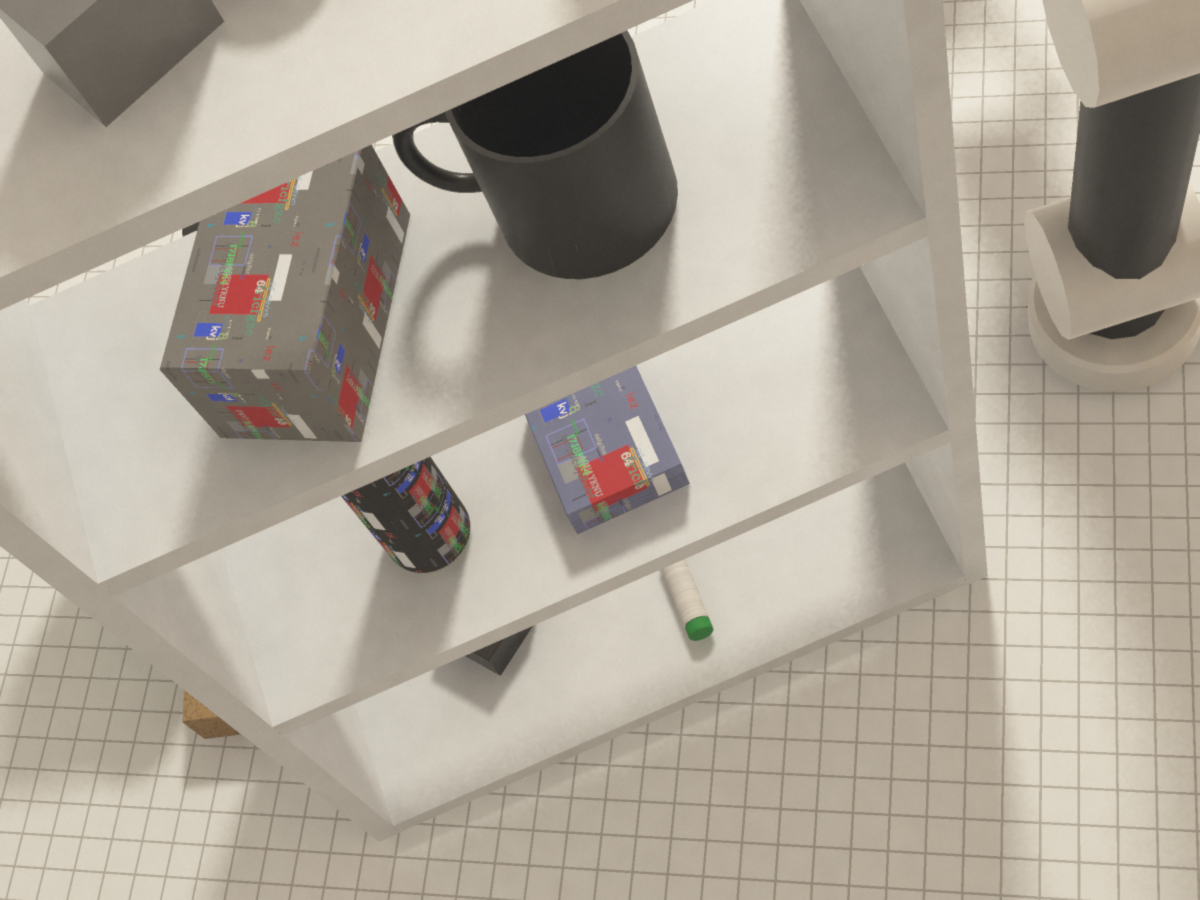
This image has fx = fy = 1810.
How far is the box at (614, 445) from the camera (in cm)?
104.5
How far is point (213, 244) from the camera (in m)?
0.841
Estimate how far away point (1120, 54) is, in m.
0.919
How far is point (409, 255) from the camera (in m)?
0.901
